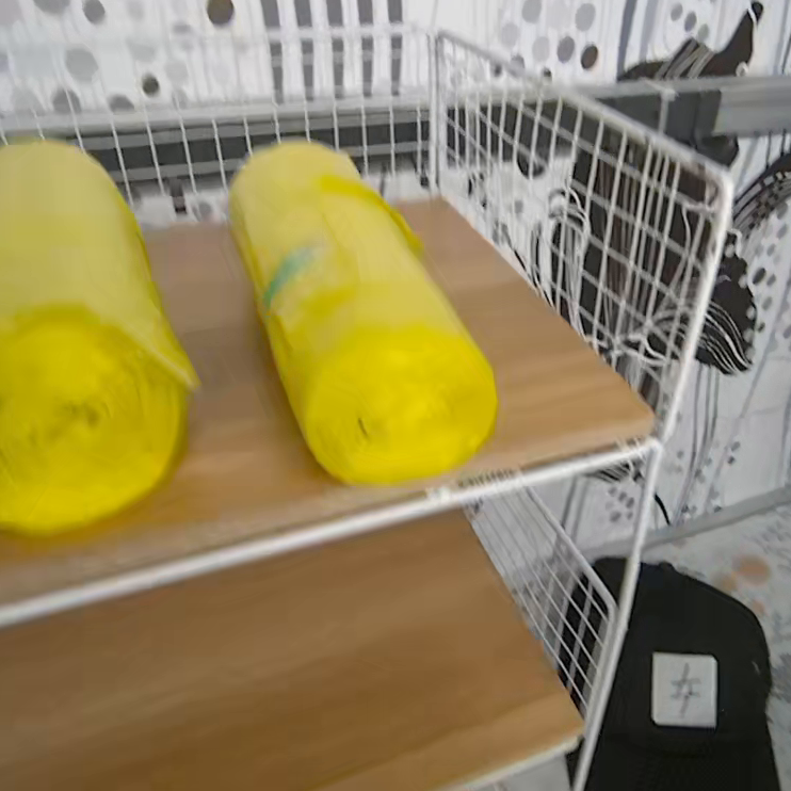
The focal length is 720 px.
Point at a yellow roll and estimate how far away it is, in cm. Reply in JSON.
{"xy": [384, 370], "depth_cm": 17.1}
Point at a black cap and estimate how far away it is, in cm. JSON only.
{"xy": [682, 778], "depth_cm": 54.3}
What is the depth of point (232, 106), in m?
0.412
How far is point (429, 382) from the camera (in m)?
0.177
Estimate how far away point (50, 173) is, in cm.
21.5
